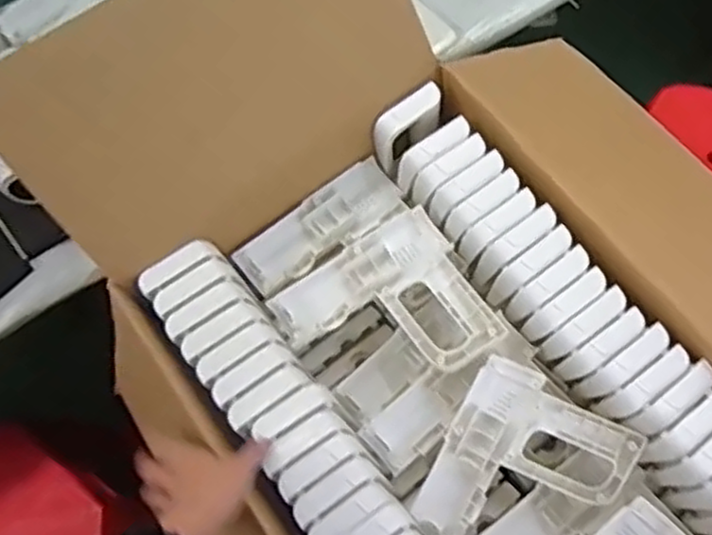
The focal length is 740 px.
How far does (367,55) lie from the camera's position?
853 millimetres

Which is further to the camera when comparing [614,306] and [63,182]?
[63,182]

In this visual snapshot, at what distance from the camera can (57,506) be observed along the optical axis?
1205 mm

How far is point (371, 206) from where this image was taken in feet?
2.93

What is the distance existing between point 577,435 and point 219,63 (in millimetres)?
548

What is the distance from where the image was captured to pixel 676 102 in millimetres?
1259

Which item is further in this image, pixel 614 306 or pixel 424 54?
pixel 424 54

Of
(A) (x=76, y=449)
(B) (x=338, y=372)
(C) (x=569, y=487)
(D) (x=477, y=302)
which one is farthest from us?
(A) (x=76, y=449)

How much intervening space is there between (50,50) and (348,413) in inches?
18.23

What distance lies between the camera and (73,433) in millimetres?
1159

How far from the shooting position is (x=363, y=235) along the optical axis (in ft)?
2.90

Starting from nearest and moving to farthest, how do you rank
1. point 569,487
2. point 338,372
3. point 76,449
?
point 569,487 < point 338,372 < point 76,449

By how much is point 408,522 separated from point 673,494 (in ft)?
0.85

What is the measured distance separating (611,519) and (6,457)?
2.825 ft

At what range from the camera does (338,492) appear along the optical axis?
721 millimetres

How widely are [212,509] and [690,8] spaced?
4.428 feet

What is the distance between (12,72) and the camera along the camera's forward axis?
2.522ft

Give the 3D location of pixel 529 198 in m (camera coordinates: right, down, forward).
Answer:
(0.195, -0.077, 0.815)

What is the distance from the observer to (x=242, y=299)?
83.0 cm

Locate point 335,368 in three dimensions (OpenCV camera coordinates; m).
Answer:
(-0.023, 0.124, 0.919)

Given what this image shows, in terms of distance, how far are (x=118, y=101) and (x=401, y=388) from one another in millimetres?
421

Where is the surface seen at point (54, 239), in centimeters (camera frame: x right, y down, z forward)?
(-36.9, -3.2, 100.6)
